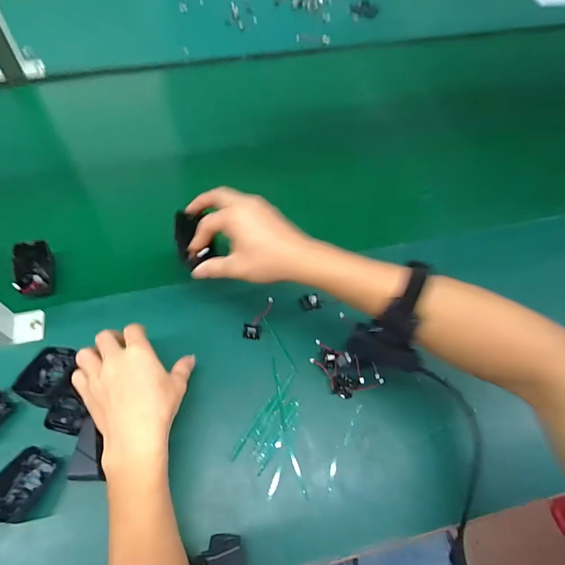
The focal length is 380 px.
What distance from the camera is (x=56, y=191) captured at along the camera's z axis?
2.634ft

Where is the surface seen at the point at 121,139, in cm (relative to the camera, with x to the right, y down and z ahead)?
(-34.8, -30.2, 82.5)

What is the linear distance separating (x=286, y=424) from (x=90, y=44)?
855mm

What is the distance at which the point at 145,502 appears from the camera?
0.910ft

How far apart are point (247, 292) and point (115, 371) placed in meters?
0.198

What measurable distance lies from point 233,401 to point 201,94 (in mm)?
656

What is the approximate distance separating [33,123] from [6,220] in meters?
0.202

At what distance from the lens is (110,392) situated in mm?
316

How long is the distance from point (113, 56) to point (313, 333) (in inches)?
28.73

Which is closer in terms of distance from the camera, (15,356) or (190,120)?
(15,356)

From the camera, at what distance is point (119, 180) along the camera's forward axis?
0.848 meters

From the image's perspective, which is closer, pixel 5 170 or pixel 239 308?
pixel 239 308

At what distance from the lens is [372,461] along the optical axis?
400mm

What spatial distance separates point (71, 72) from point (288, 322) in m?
0.696

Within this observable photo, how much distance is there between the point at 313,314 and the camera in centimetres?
49.2

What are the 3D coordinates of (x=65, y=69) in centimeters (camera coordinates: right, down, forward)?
(-43.4, -41.7, 76.9)

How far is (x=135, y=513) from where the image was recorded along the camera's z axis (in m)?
0.272

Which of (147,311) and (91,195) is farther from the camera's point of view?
(91,195)

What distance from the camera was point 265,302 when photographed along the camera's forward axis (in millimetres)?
493

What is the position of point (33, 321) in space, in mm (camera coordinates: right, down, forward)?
(-317, 51, 458)

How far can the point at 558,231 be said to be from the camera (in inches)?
28.03

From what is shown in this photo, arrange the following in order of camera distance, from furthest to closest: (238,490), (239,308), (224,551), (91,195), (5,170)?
1. (91,195)
2. (5,170)
3. (239,308)
4. (238,490)
5. (224,551)

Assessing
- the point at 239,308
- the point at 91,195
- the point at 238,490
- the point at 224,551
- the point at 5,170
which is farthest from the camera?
the point at 91,195
